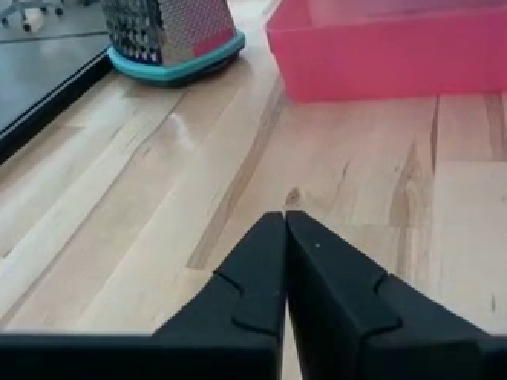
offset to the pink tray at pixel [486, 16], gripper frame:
15.4 cm to the right, then 2.2 cm up, then 24.4 cm forward
